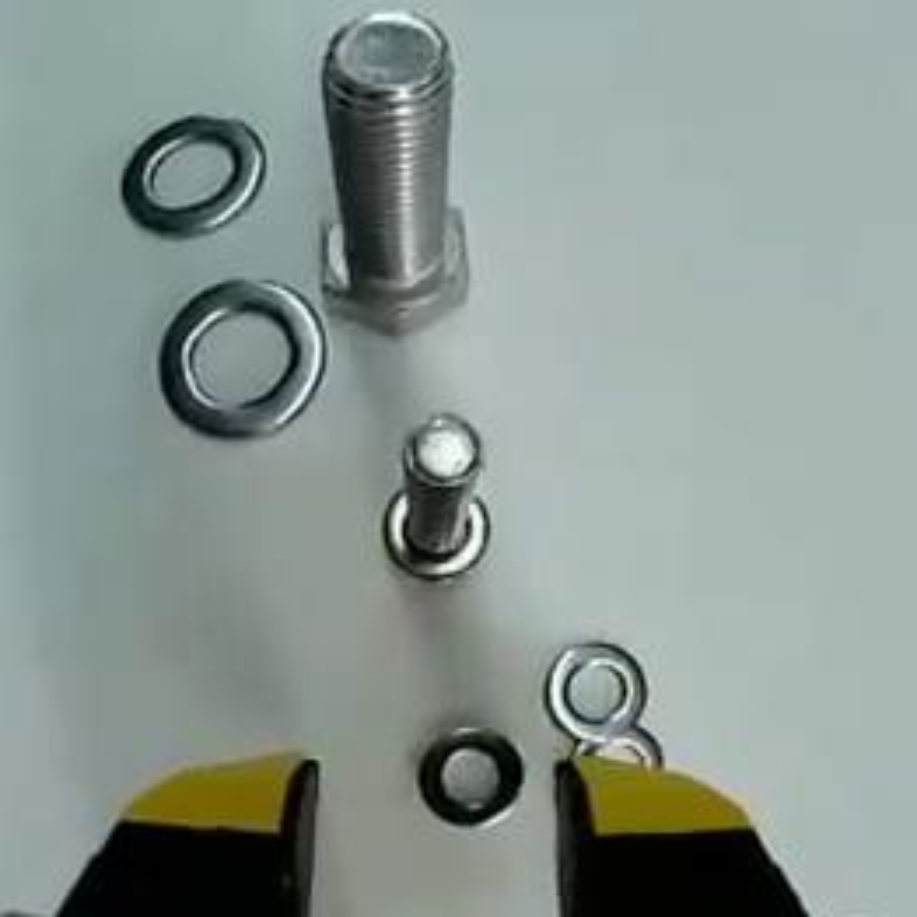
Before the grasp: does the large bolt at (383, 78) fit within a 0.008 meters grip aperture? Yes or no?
No
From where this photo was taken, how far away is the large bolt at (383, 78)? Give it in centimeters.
9.4 centimeters
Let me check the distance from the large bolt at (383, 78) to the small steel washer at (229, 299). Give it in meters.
0.077 meters
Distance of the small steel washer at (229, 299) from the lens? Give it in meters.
0.160 meters
